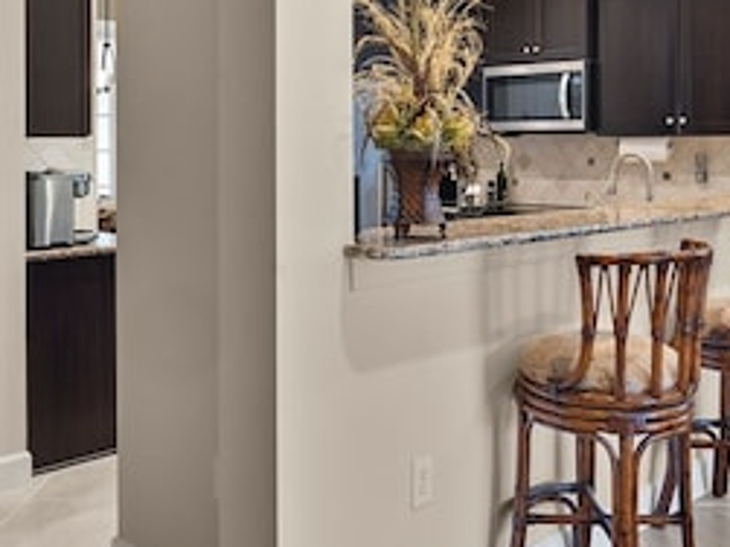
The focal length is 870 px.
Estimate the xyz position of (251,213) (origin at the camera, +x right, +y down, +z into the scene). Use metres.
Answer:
(-0.25, -0.14, 1.93)

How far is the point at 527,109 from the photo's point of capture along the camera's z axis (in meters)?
5.54

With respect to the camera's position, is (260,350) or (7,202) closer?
(260,350)

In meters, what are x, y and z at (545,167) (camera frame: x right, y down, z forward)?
(1.24, -0.76, 6.02)

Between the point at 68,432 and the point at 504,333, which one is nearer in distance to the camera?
the point at 504,333

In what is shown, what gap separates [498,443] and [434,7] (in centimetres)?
121

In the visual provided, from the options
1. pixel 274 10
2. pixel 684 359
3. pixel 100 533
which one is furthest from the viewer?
pixel 100 533

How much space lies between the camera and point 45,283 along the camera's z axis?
134 inches

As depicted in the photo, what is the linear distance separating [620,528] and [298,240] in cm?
109

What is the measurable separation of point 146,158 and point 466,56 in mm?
938

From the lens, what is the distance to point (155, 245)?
2431 mm

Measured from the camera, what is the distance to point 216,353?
225cm

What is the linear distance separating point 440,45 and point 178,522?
146 centimetres

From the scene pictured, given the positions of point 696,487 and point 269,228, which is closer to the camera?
point 269,228

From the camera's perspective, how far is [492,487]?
8.34 ft

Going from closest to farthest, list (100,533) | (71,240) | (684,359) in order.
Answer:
1. (684,359)
2. (100,533)
3. (71,240)

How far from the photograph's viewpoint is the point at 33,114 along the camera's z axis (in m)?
3.47

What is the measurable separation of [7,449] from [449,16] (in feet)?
7.70

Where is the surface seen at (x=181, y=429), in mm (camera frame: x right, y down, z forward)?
(-496, 404, 2443)

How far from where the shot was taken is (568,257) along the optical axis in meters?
2.72

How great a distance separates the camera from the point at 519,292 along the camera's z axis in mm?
2534

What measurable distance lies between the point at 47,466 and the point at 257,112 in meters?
2.20

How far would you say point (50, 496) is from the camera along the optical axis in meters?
3.33
